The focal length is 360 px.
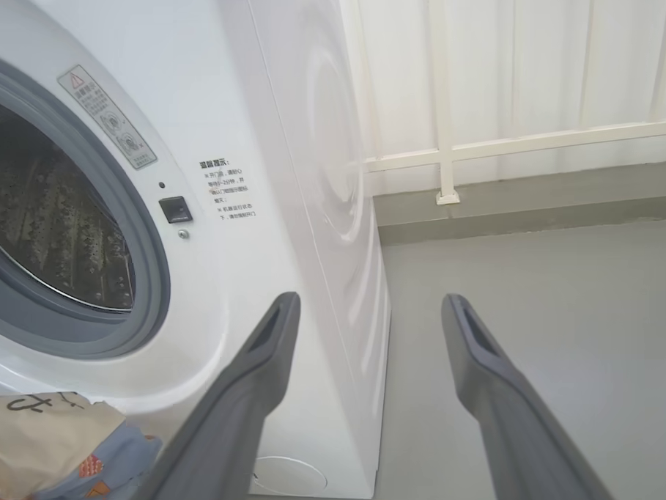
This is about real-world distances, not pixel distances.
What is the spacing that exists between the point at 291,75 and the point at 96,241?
0.50 meters

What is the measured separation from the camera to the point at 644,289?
26.71 inches

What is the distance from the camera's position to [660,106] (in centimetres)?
85.8

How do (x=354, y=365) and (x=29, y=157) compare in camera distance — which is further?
(x=29, y=157)

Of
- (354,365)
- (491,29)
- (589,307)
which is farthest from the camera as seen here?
(491,29)

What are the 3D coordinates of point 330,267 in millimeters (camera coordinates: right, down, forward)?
(-2, 18, 373)

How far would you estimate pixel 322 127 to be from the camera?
1.241ft

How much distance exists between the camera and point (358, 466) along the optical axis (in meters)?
0.42

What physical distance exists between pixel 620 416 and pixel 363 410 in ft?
1.26

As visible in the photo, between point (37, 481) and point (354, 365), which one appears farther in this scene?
point (354, 365)

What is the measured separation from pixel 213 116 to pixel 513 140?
92.5cm

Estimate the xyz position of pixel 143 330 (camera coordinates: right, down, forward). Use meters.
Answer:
(-0.199, 0.085, 0.389)

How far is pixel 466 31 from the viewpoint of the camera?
87.8cm

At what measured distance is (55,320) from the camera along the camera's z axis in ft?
1.50

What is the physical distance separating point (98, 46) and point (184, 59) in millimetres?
58

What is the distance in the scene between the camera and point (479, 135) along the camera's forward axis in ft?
3.28

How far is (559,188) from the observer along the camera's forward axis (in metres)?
1.00

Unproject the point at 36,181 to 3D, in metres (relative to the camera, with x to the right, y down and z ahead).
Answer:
(-0.476, -0.110, 0.589)

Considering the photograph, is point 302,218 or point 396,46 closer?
point 302,218

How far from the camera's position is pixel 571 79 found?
0.89m

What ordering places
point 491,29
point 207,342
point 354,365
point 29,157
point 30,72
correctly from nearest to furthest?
point 30,72
point 207,342
point 354,365
point 29,157
point 491,29

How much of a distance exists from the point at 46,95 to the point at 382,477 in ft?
1.88

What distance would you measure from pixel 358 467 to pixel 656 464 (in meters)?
0.39
